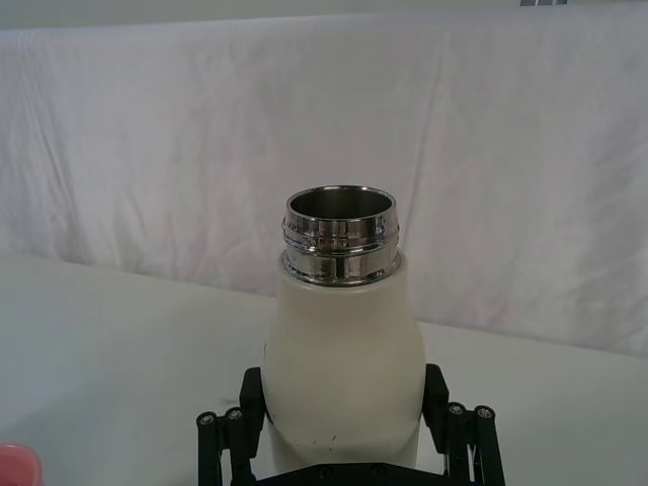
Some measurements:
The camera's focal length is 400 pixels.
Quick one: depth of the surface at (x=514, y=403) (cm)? Approximately 33.7 cm.
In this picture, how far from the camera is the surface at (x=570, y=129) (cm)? 38.0 cm or so.
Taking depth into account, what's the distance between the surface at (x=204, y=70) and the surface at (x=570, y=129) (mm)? 402 mm
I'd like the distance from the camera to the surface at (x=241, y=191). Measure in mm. Roughly 522 mm.
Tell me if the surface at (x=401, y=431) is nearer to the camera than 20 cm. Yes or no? Yes
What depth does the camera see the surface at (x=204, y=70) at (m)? Approximately 0.470 m.
